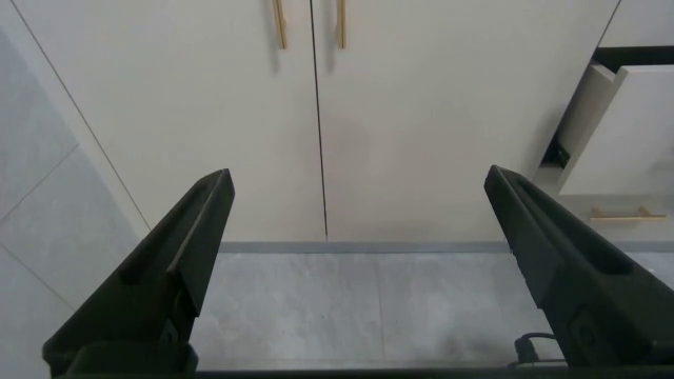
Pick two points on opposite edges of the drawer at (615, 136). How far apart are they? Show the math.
True size ≈ 23.5 cm
Edge pixels: (615, 48), (615, 194)
Size in pixels = 194 − 48 = 146 px
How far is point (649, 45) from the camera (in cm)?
48.3
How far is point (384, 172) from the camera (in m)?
0.65
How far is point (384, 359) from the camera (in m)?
0.71
